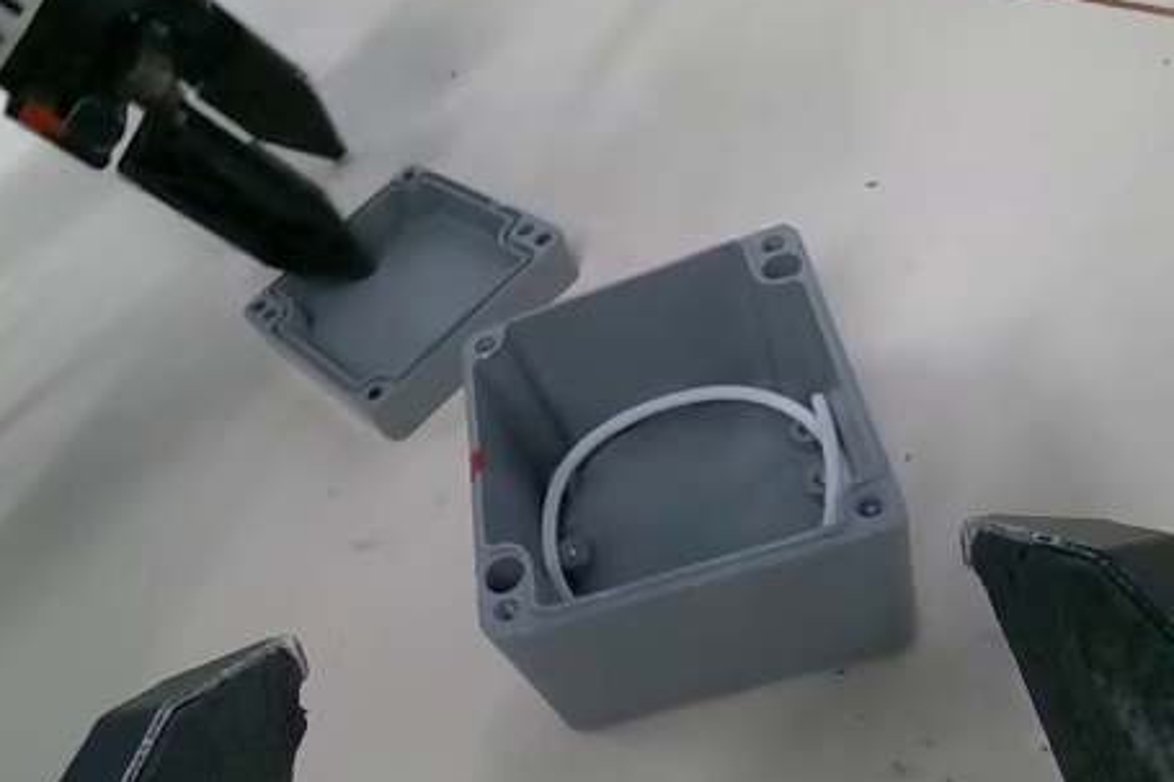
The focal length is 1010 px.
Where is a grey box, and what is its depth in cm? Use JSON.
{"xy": [718, 584], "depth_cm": 15.8}
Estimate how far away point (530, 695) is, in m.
0.20
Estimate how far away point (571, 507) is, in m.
0.22
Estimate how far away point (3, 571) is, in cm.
27.6
